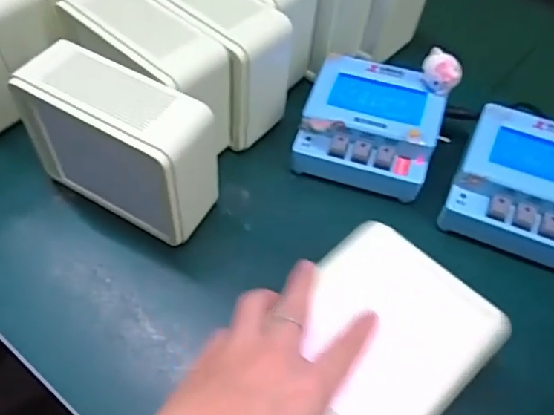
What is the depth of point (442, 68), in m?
0.397
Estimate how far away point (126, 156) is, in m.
0.358
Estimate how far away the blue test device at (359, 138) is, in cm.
42.4
